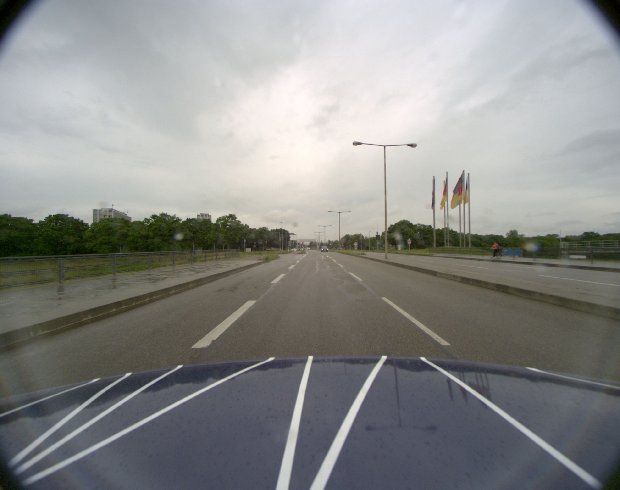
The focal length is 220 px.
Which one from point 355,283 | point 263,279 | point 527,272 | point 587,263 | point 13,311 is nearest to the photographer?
point 13,311

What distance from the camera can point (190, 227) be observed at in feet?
188

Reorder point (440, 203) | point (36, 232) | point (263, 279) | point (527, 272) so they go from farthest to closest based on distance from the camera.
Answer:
point (36, 232), point (440, 203), point (527, 272), point (263, 279)

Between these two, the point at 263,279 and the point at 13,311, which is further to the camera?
the point at 263,279

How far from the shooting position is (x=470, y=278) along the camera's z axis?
27.5ft

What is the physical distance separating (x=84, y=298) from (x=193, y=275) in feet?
16.8

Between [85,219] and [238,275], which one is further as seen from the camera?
[85,219]

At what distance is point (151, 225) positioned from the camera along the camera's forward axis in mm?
59312

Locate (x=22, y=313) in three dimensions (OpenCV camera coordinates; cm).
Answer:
(-682, 156, 514)

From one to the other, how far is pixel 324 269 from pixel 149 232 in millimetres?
63296

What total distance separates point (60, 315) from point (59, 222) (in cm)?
8274

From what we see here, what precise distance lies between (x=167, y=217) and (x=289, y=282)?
6435cm

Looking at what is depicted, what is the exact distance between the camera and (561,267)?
1562cm

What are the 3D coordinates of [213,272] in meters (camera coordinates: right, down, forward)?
(-5.79, 1.49, 12.91)

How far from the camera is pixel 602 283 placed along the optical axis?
8.78 m

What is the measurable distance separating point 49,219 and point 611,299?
92137 mm

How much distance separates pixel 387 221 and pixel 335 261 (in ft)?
20.8

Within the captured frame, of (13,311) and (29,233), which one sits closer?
(13,311)

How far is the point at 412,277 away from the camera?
34.0ft

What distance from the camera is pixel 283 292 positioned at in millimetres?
7932

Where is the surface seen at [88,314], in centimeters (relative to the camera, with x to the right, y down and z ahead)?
(-526, 157, 514)

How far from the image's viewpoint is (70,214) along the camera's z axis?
61.5 metres

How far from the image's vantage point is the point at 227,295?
310 inches
